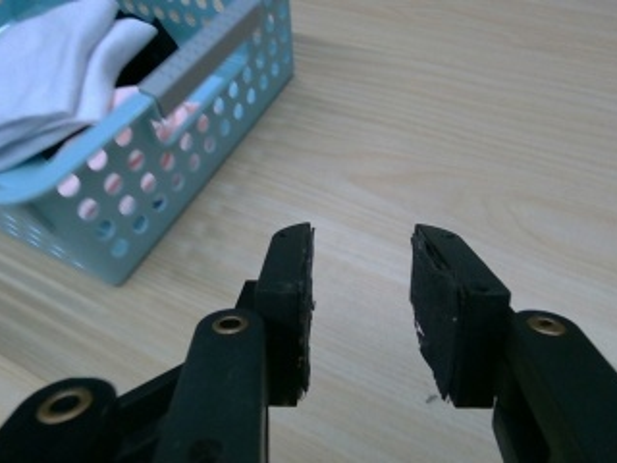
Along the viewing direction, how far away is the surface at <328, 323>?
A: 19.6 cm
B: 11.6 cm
A
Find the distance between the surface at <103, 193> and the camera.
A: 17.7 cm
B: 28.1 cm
A
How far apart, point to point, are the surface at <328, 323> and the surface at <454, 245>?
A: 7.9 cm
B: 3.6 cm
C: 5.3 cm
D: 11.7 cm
D
